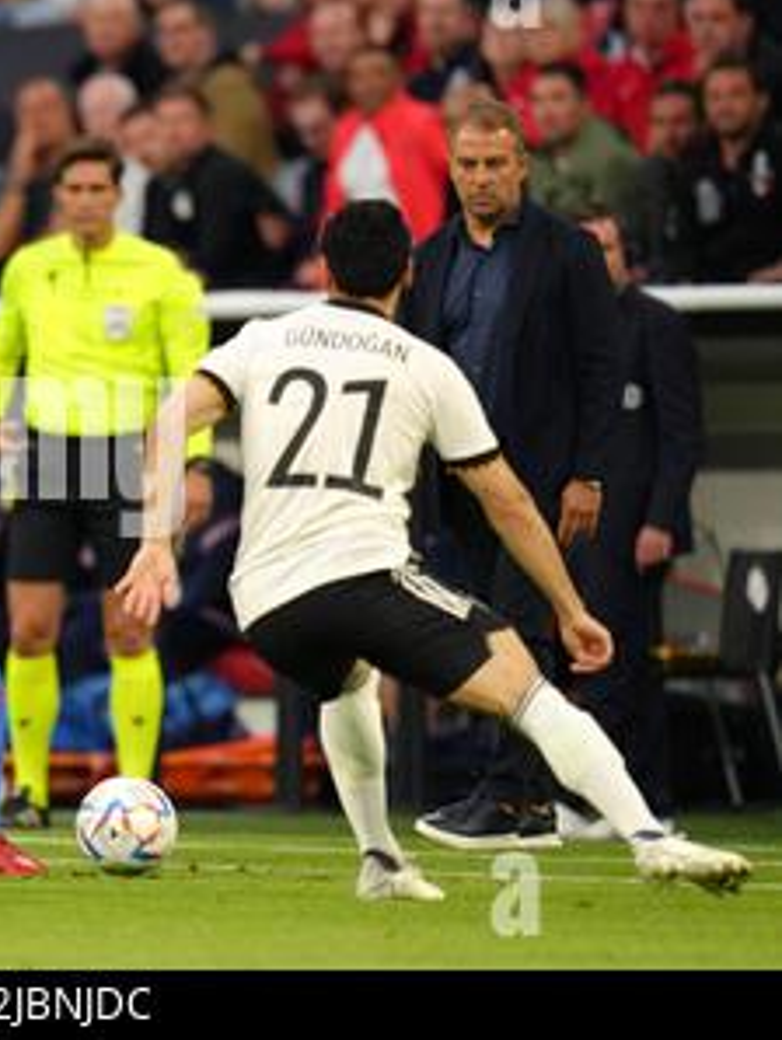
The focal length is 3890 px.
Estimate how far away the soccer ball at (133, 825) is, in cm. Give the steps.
Opposite edges: (74, 825), (178, 825)
True span ≈ 28.6 cm
Span in the image = 178 - 74 = 104 px
Depth = focal length * true span / span in the image = 3890 * 28.6 / 104 = 1069.8 cm
